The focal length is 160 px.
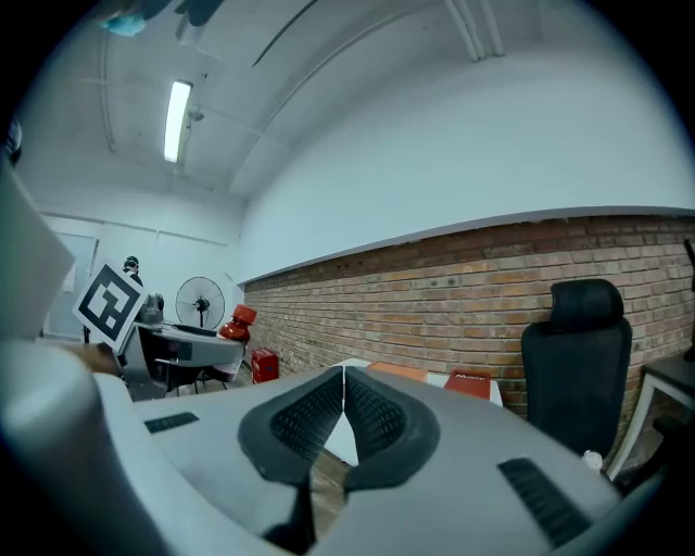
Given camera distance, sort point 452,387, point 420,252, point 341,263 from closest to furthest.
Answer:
point 452,387
point 420,252
point 341,263

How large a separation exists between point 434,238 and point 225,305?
2966 mm

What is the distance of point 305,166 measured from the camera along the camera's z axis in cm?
132.6

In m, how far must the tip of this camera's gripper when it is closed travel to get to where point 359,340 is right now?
0.924

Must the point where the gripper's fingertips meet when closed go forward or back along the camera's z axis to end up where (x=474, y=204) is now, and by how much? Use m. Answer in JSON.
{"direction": "forward", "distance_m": 0.414}

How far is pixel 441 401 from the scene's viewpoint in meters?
0.062

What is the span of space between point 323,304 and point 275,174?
72.62 inches

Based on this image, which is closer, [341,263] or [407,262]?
[407,262]

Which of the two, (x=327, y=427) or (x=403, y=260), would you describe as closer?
(x=327, y=427)

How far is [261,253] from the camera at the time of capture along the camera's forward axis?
1731 mm

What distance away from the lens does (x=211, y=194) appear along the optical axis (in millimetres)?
2170

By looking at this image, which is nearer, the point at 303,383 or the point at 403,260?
the point at 303,383

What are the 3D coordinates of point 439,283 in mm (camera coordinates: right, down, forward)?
(428, 25, 718)

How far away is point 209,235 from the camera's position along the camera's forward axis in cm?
217.4

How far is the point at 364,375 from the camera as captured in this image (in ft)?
0.312

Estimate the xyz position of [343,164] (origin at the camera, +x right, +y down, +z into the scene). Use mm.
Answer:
(-34, -787, 996)

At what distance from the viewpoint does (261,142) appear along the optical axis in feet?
5.130

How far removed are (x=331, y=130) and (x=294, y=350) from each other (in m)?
2.001

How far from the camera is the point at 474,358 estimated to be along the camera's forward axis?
57.5 cm

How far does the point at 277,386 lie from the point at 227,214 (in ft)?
10.920

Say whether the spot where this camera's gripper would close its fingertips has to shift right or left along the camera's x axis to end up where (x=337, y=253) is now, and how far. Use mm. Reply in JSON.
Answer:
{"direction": "left", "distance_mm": 61}

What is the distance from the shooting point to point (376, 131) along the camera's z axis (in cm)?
83.7

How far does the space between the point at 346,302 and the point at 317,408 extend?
0.986 m

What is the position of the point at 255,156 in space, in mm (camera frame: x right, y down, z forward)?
(-1268, -1665, 1760)

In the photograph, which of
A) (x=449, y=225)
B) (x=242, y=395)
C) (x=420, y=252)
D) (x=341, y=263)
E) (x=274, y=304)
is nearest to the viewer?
(x=242, y=395)

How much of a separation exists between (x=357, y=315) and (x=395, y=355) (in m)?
0.325

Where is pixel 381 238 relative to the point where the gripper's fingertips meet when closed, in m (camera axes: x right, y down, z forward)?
(0.168, -0.250, 0.670)
